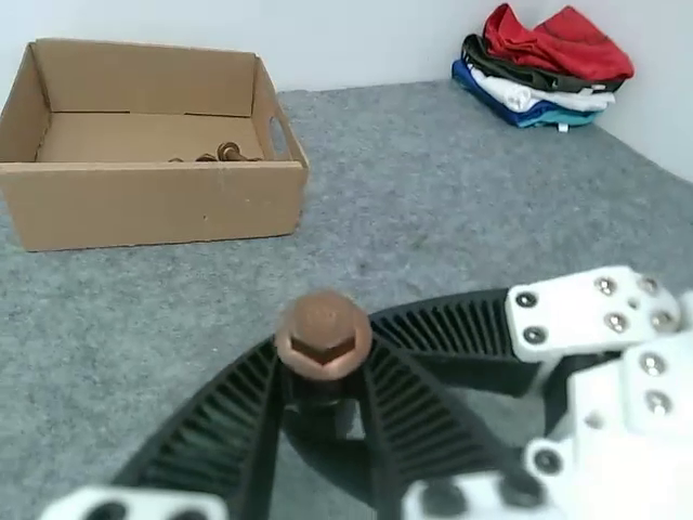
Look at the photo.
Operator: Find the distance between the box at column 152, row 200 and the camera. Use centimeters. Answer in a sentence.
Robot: Measured from the camera, the box at column 152, row 200 is 32.4 cm away.
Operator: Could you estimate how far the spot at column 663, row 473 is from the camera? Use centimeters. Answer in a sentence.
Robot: The distance between the lens and the spot at column 663, row 473 is 9.1 cm.
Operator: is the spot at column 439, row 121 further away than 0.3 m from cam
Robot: yes
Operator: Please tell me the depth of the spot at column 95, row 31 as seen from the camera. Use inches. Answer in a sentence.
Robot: The distance from the camera to the spot at column 95, row 31 is 16.6 in.
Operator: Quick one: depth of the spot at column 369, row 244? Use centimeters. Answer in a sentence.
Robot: The spot at column 369, row 244 appears at a camera distance of 40.4 cm.
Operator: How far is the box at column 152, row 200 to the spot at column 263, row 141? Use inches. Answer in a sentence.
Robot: In the real scene, the box at column 152, row 200 and the spot at column 263, row 141 are separated by 6.4 in, point to point.
